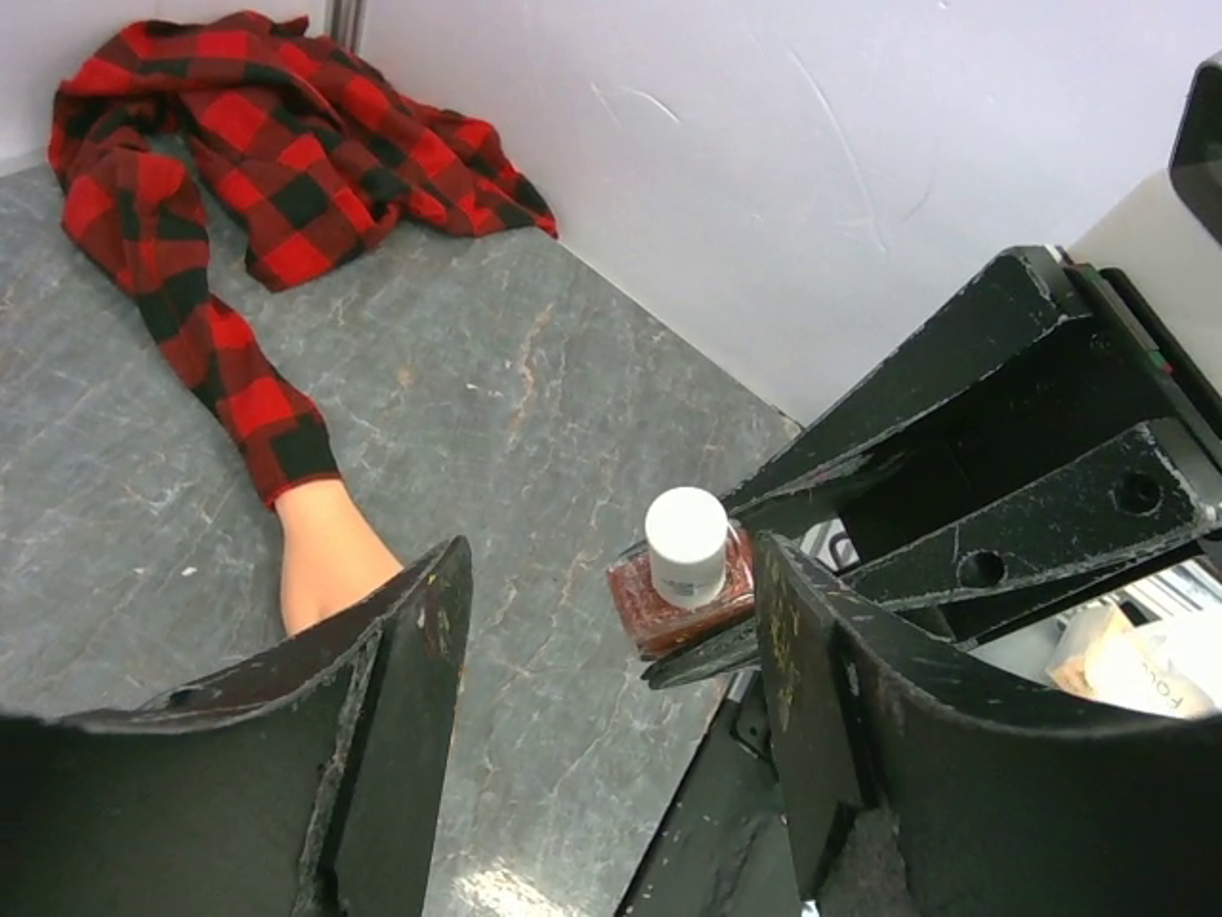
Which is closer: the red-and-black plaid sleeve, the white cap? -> The white cap
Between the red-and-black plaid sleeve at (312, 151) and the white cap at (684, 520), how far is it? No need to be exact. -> 25 inches
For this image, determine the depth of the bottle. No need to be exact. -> 6 inches
